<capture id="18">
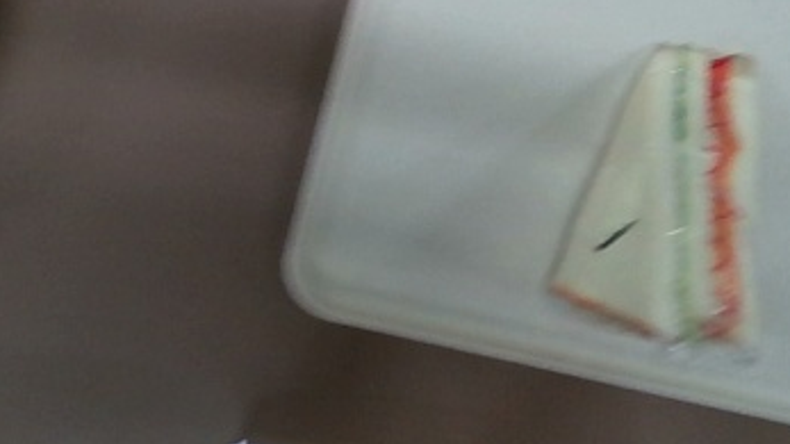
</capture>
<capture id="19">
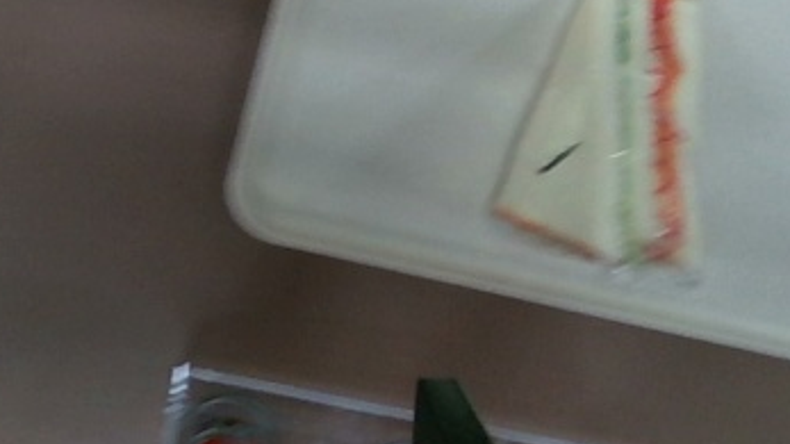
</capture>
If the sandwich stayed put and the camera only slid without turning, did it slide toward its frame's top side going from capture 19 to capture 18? yes
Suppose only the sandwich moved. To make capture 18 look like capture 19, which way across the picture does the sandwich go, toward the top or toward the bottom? toward the top
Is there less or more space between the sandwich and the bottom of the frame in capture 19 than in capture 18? more
